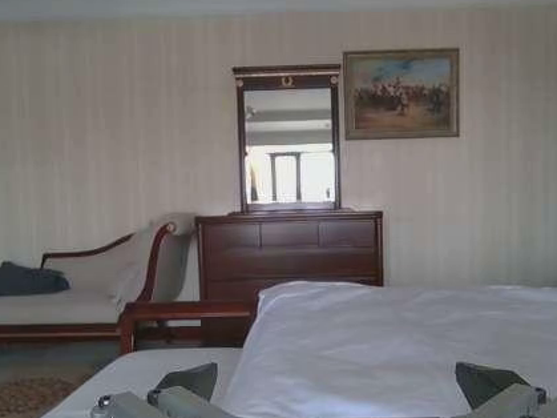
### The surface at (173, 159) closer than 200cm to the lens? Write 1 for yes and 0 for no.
0

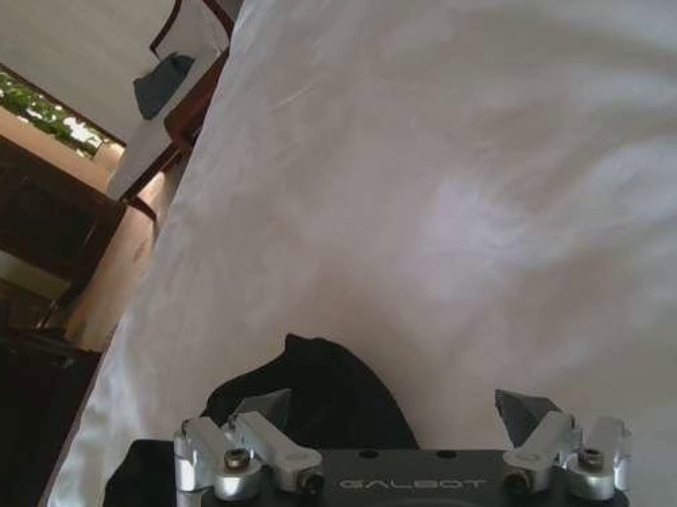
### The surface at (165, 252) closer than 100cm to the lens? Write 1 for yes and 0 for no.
1

